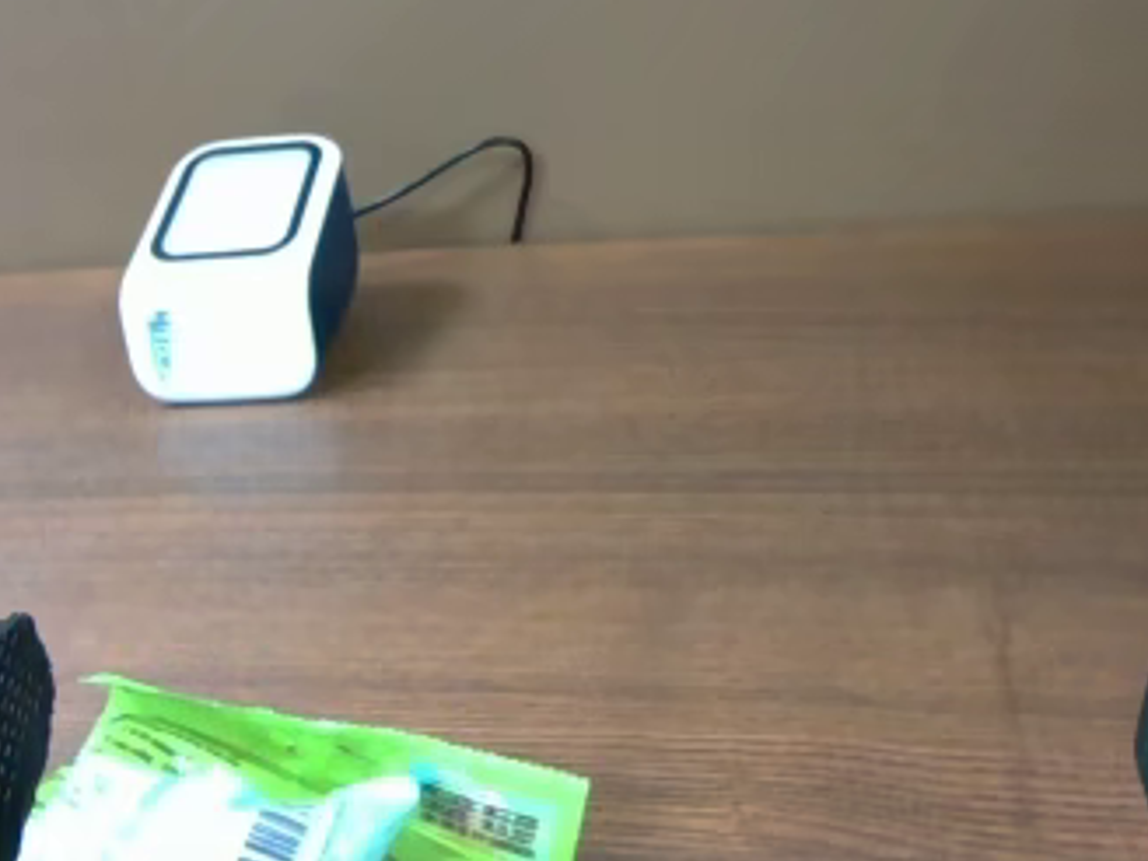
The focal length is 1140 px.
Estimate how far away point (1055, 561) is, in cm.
36.3
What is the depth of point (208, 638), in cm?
37.6
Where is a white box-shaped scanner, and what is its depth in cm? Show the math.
Location: (243, 260)
Endpoints: (127, 269), (355, 269)
Apparent span = 355 - 127 = 228 px
Actual span ≈ 10.4 cm
Distance from the camera = focal length * actual span / apparent span = 1140 * 10.4 / 228 = 52.0 cm
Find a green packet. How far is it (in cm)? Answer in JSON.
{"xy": [484, 845], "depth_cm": 26.5}
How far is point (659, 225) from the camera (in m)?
0.637
